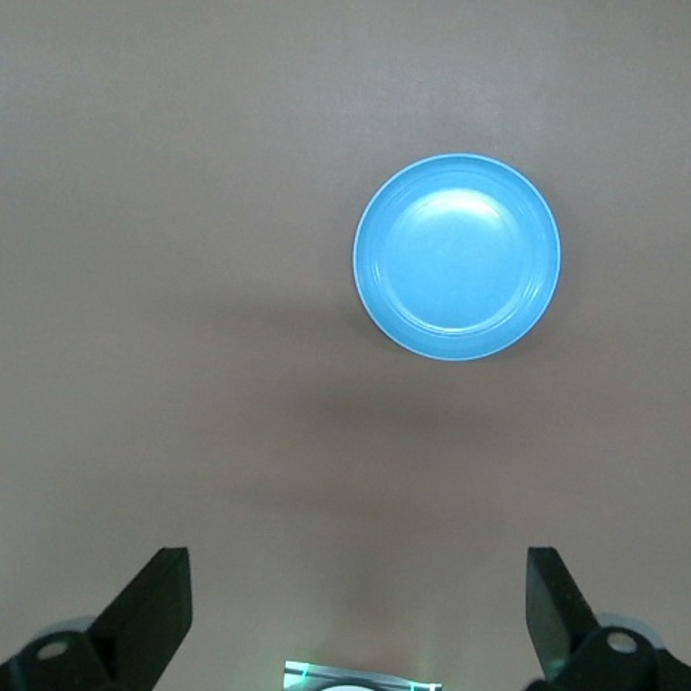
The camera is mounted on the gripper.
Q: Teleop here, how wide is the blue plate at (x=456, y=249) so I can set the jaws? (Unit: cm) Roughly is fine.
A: approximately 20 centimetres
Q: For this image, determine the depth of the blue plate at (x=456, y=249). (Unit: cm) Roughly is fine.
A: approximately 56 centimetres
